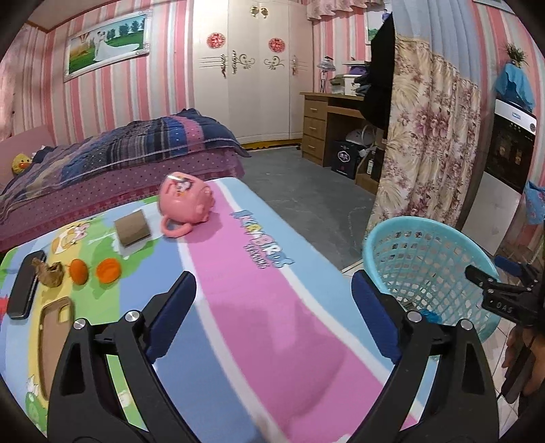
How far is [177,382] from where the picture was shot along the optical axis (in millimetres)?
126

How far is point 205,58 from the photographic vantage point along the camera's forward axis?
172.8 centimetres

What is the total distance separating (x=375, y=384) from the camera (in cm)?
12.2

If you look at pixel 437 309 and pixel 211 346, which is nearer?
pixel 211 346

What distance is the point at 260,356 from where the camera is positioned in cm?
15.7

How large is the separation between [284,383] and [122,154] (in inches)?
43.20

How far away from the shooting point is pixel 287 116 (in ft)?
8.268

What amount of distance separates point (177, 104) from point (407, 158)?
2.793 m

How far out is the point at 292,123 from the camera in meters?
2.599

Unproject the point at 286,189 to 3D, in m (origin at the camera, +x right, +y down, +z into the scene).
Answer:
(0.110, -0.204, 1.584)

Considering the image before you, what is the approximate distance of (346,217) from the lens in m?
1.266

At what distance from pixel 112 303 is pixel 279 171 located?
181.7cm

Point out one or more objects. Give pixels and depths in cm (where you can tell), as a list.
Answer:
- bed [119, 153]: 80.6 cm
- colourful table cover [258, 340]: 17.1 cm
- brown crumpled scrap [51, 274]
- dark phone [24, 290]
- basket [425, 224]: 30.7 cm
- phone case [51, 340]

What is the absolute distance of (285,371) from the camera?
0.144 meters

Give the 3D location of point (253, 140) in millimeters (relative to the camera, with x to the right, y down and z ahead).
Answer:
(-234, -946, 2502)

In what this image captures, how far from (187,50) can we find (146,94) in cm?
80.8

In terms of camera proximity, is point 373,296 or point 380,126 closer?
point 373,296
